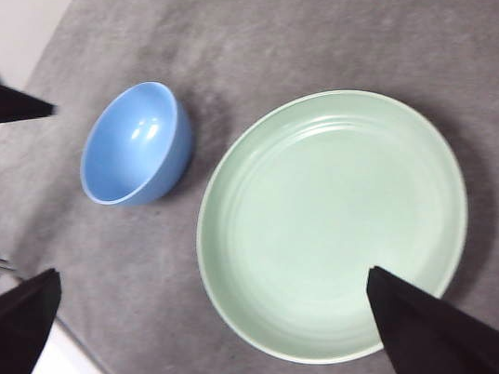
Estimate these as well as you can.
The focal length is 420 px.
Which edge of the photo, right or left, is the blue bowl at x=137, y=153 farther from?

Right

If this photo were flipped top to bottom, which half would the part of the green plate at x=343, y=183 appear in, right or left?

Right

